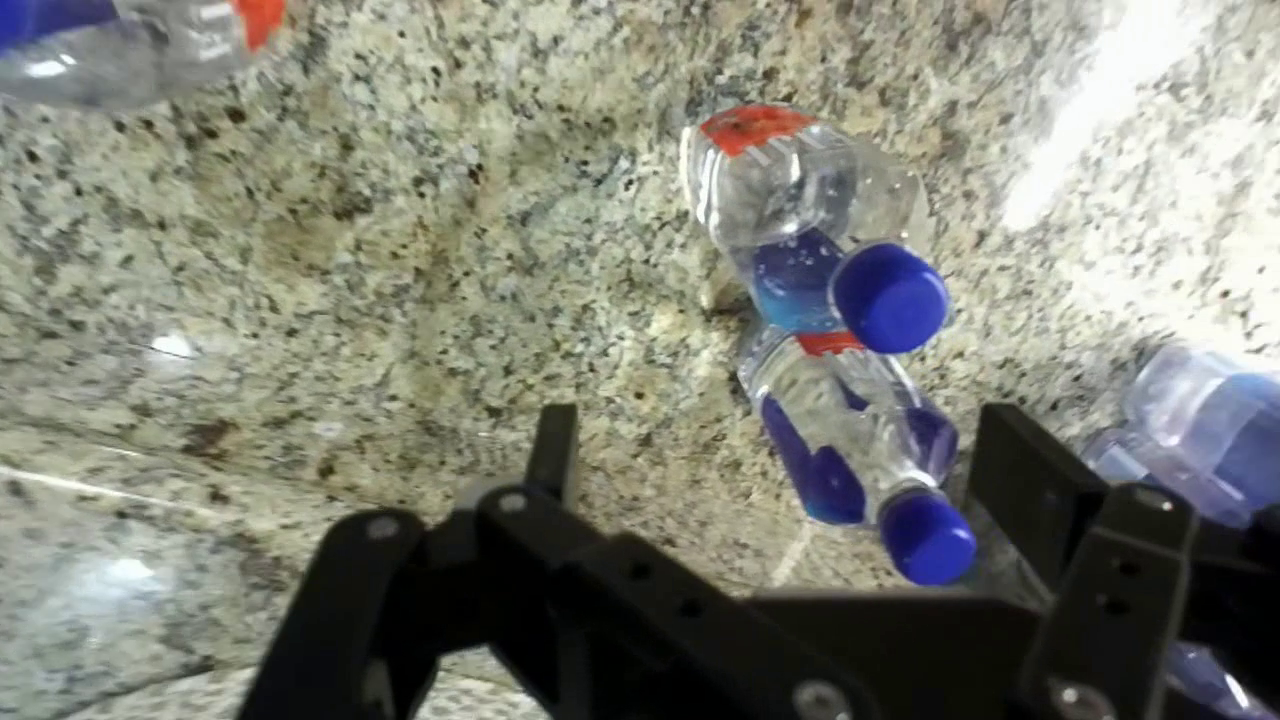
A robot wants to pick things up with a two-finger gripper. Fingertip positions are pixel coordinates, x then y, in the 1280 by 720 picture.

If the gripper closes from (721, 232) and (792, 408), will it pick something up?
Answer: No

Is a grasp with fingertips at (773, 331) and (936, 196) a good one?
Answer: Yes

